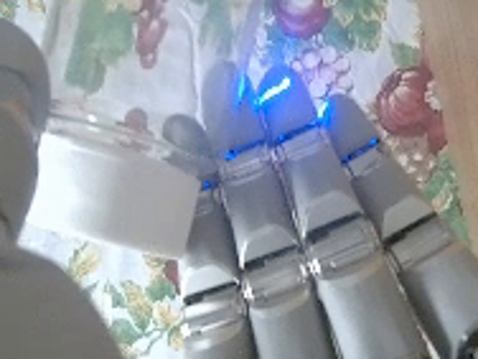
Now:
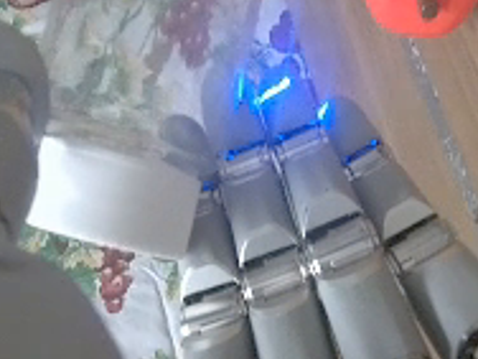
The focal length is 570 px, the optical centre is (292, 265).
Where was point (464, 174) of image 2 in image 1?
out of view
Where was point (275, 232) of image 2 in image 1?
moved
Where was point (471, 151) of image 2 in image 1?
out of view
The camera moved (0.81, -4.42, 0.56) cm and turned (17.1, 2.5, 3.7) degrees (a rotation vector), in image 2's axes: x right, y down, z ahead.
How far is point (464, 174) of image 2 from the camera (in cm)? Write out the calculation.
In image 1: out of view, so can't triangulate
Depth by eye ≈ 33.4 cm
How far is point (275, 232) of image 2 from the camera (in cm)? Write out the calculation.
In image 1: it moved, so can't triangulate
Depth by eye ≈ 12.1 cm
